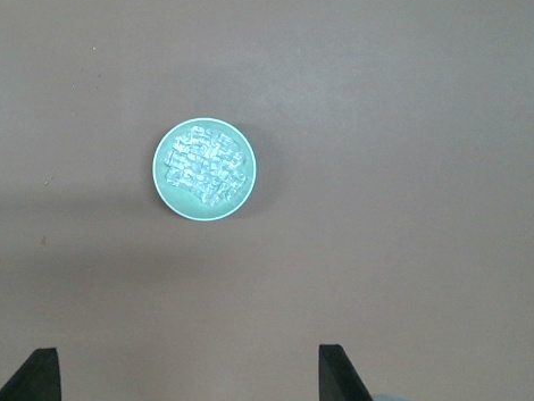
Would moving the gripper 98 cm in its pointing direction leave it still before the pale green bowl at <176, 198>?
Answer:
No
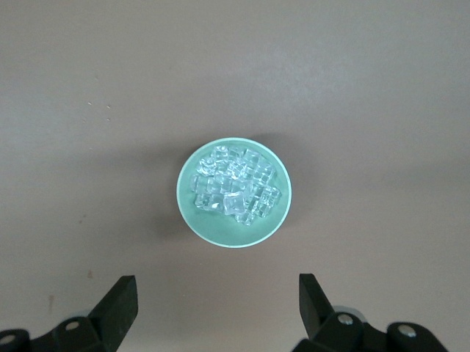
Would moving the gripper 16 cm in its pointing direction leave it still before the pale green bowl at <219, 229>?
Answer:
Yes
